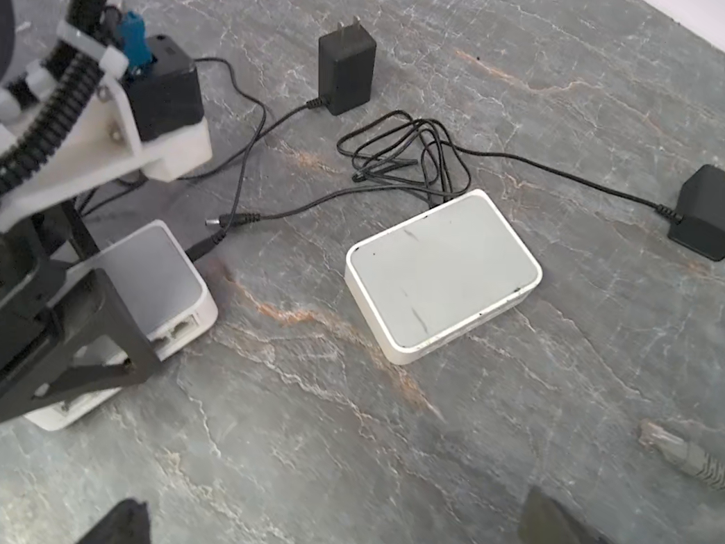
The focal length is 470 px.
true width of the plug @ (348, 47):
39 millimeters
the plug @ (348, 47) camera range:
320 millimeters
